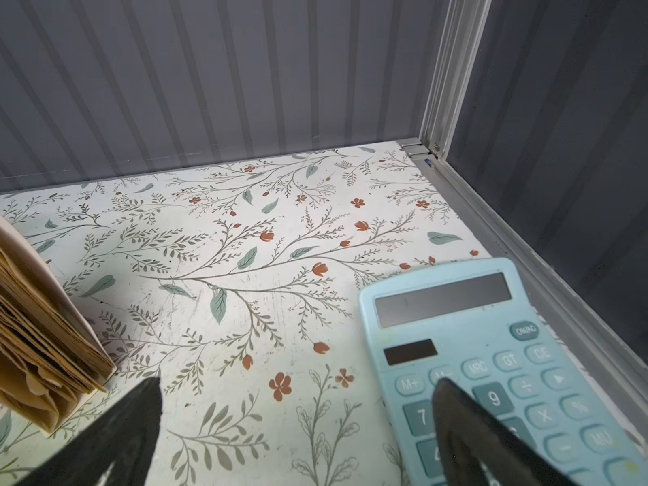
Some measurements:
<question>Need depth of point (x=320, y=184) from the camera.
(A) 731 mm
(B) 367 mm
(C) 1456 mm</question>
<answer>B</answer>
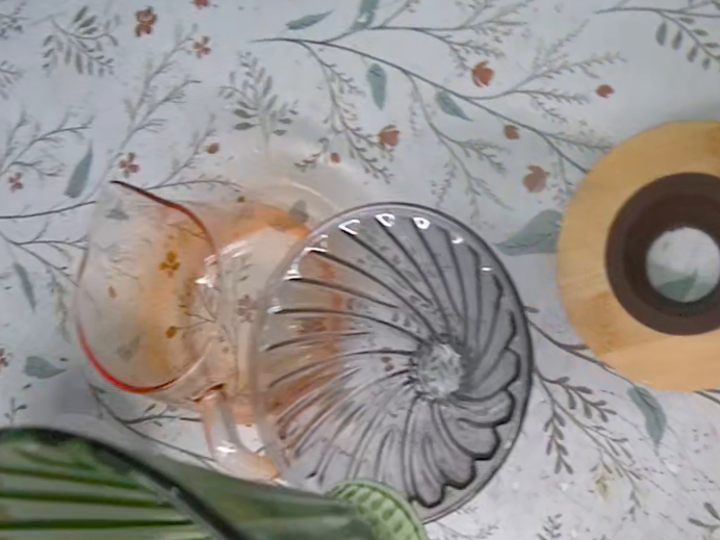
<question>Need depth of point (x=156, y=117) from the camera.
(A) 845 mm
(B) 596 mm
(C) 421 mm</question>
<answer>C</answer>
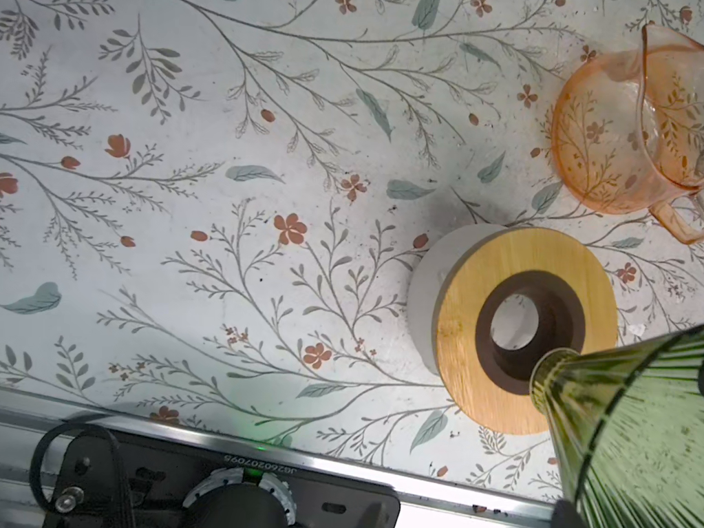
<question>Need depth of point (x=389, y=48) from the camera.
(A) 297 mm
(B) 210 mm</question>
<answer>A</answer>
